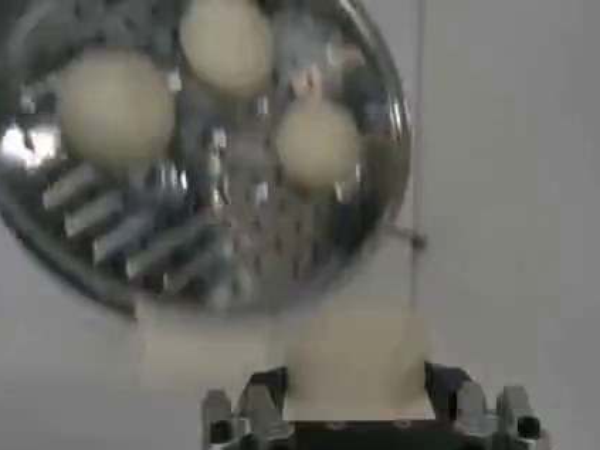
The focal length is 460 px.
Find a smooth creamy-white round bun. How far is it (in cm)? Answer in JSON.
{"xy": [114, 97], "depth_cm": 29.6}
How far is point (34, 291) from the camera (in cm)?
41.9
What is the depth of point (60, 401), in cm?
41.1
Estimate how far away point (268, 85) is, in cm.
39.8
